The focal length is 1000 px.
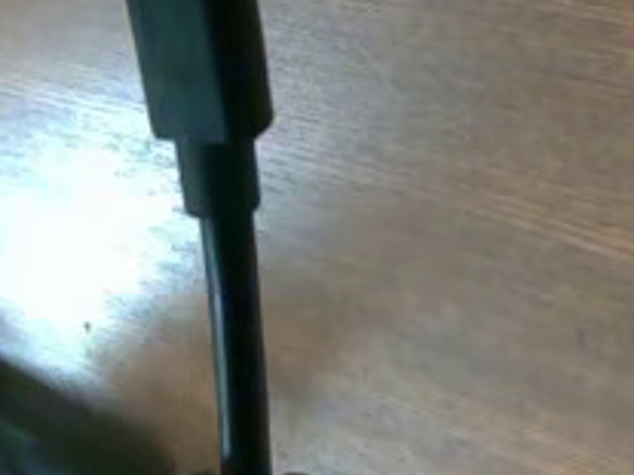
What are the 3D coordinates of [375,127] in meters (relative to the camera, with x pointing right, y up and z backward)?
(0.019, 0.036, -0.325)

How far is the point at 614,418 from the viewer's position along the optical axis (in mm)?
305

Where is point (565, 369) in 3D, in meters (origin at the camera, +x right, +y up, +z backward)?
(0.075, -0.039, -0.310)

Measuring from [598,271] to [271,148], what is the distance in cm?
12.0

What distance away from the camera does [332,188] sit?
0.341m

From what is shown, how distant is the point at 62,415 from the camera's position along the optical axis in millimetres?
456

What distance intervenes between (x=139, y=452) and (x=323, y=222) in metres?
0.152

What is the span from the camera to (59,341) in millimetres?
445

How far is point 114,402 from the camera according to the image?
433 mm

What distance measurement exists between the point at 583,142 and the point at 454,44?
49 millimetres

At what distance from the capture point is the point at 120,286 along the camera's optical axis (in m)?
0.414

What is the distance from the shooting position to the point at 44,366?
455 millimetres

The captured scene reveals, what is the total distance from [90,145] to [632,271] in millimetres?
220

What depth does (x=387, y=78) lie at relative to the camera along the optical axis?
31.8 centimetres

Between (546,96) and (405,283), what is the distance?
0.080 metres

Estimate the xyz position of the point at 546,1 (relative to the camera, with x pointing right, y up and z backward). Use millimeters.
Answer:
(65, 68, -283)

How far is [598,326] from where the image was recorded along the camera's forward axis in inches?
11.82

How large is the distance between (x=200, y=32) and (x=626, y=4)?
218 millimetres
